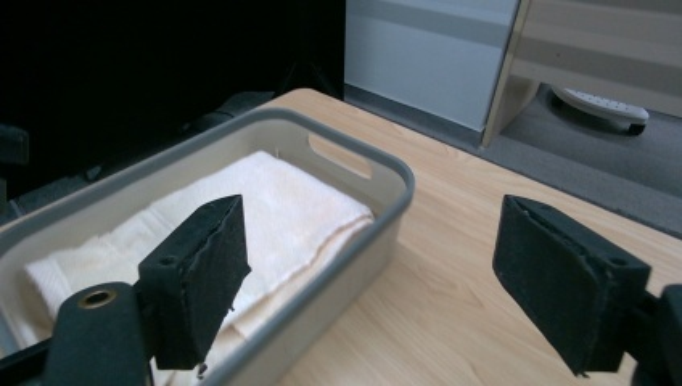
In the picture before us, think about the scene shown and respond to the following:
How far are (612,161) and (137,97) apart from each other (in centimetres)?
172.9

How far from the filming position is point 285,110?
0.36m

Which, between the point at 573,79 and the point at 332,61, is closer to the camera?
the point at 573,79

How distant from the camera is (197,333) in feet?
0.22

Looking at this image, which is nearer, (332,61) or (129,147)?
(129,147)

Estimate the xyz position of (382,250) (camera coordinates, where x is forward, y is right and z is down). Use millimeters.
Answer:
(277, 33, 46)

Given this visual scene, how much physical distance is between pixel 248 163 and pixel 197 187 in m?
0.05

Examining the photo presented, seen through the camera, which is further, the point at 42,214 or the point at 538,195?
the point at 538,195

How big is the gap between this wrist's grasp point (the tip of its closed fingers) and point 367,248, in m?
0.14

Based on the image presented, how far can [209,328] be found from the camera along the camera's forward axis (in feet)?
0.24

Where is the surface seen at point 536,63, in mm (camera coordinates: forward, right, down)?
(1186, 669, -441)

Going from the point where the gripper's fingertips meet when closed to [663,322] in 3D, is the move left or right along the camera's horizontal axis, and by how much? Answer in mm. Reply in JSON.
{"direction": "right", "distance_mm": 44}

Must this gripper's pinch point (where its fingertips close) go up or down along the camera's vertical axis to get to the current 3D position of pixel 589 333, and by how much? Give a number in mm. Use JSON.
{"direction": "down", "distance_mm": 20}

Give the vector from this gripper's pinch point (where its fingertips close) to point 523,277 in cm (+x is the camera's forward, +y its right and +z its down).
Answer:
(-2.9, 3.5, 1.4)

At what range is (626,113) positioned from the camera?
1.45 meters

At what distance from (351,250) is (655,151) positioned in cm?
172.5

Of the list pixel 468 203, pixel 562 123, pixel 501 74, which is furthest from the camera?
pixel 562 123

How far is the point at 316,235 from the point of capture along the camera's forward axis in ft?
0.90

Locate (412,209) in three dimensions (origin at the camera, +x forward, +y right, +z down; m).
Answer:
(0.371, 0.076, 0.018)

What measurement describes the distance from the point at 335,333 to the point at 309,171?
0.548ft

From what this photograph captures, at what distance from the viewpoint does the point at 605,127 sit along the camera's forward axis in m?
1.53

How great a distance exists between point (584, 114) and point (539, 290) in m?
1.92

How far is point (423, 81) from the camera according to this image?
4.776 ft

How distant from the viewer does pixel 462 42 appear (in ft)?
4.17

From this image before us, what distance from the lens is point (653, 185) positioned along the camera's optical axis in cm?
124.4

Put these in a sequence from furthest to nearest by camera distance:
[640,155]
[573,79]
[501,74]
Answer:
1. [640,155]
2. [501,74]
3. [573,79]

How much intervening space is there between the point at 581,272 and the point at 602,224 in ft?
1.16
